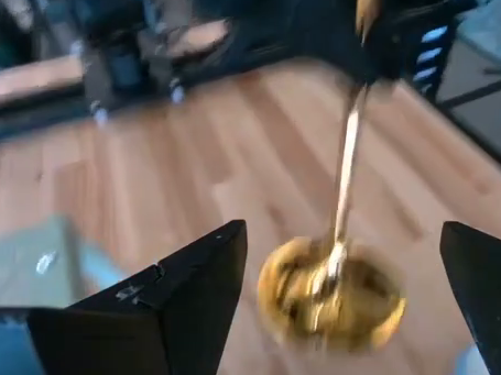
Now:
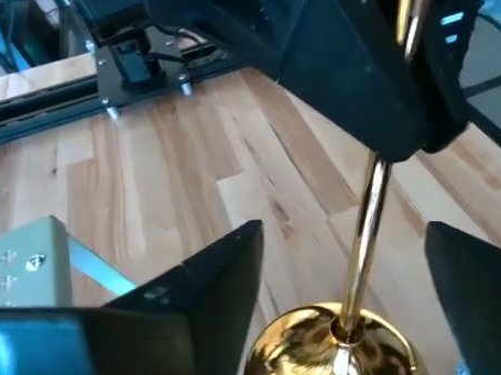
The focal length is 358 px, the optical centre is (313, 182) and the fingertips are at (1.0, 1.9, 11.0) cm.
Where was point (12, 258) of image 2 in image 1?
[20, 261]
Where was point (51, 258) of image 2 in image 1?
[64, 261]
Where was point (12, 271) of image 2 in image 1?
[21, 273]
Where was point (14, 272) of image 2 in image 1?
[24, 274]
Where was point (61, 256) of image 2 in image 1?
[73, 259]
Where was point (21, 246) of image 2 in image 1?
[28, 249]
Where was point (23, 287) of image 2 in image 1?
[35, 289]
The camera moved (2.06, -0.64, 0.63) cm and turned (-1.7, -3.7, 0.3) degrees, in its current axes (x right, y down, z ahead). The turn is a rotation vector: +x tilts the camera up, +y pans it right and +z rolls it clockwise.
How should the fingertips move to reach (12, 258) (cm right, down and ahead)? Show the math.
In image 1: (20, 261)
Lens distortion: small
With the camera's turn undone = (20, 261) rotated by (1.7, 3.7, -0.3) degrees = (59, 248)
Disparity in x = 59 - 12 = 47 px
Pixels from centre = 59 - 313 = -254 px
Depth = (focal length · move right - pixels from centre · move ahead) / disparity = (358 · 2.06 - (-254) · 0.63) / 47 = (737.48 - (-160.02)) / 47 = 897.5 / 47 = 19.1 cm
Right of the camera ≈ -16.3 cm
Down from the camera ≈ 4.1 cm
Offset = (right, down, depth) - fingertips = (-16.3, 4.1, 19.1) - (1.0, 1.9, 11.0) = (-17.3, 2.2, 8.1) cm
If I closed now, would that point be between the fingertips? no
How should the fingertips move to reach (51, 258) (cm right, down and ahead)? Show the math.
In image 1: (64, 261)
Lens distortion: small
With the camera's turn undone = (64, 261) rotated by (1.7, 3.7, -0.3) degrees = (99, 248)
Disparity in x = 99 - 51 = 48 px
Pixels from centre = 99 - 313 = -214 px
Depth = (focal length · move right - pixels from centre · move ahead) / disparity = (358 · 2.06 - (-214) · 0.63) / 48 = (737.48 - (-134.82)) / 48 = 872.3 / 48 = 18.2 cm
Right of the camera ≈ -13.5 cm
Down from the camera ≈ 3.9 cm
Offset = (right, down, depth) - fingertips = (-13.5, 3.9, 18.2) - (1.0, 1.9, 11.0) = (-14.5, 2.0, 7.2) cm
If I closed now, would that point be between the fingertips? no
